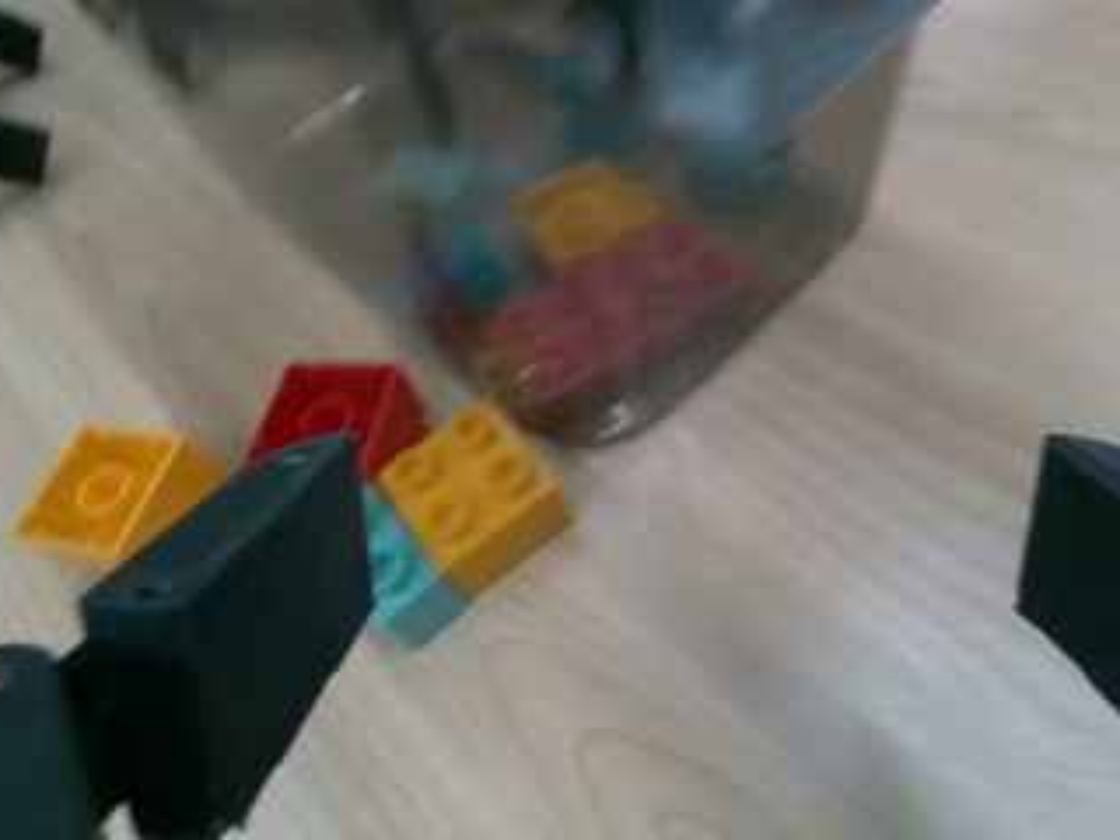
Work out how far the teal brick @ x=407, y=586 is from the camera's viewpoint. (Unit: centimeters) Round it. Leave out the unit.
16
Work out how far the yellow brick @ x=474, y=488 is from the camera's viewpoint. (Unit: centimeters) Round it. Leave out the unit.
17
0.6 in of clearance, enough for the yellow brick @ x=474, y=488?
No.
